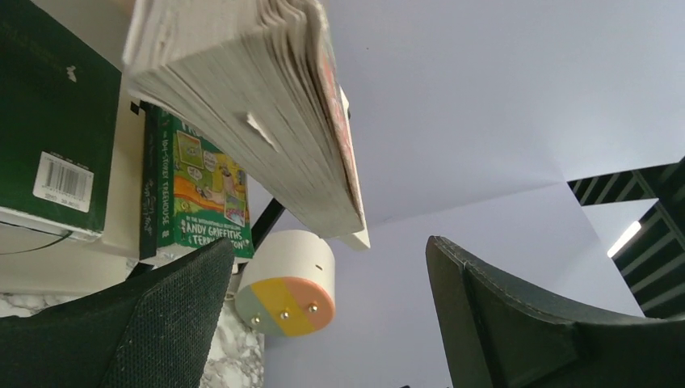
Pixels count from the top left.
[request] Looking at this photo, what's the depth of the spot at pixel [22, 208]? (Unit: centimeters) Use a full sentence.
[reply] In camera coordinates, the spot at pixel [22, 208] has a depth of 20.2cm.
[request] what depth is the spot at pixel [269, 90] at
(Unit: centimeters) Use a full sentence.
[reply] The range from the camera to the spot at pixel [269, 90] is 8.3cm.
[request] What's the camera depth reading for the spot at pixel [71, 272]? (Unit: centimeters) Use a full sentence.
[reply] The spot at pixel [71, 272] has a depth from the camera of 48.6cm.
[request] Between the spot at pixel [657, 255] and the spot at pixel [173, 294], which is nearer the lens? Use a full sentence.
[reply] Between the spot at pixel [173, 294] and the spot at pixel [657, 255], the lens is nearest to the spot at pixel [173, 294].
[request] Tell me how far it is between the spot at pixel [657, 255] and the spot at pixel [539, 208]. (Unit: centimeters) Use a full sentence.
[reply] Taking depth into account, the spot at pixel [657, 255] and the spot at pixel [539, 208] are 229.5cm apart.
[request] Going by depth from the camera, is the spot at pixel [539, 208] the nearer one relative to the spot at pixel [324, 112]?
[reply] No
[request] The spot at pixel [22, 208] from the spot at pixel [269, 90], distance? (Unit: centimeters) Use a full sentence.
[reply] The real-world distance between the spot at pixel [22, 208] and the spot at pixel [269, 90] is approximately 21.0cm.
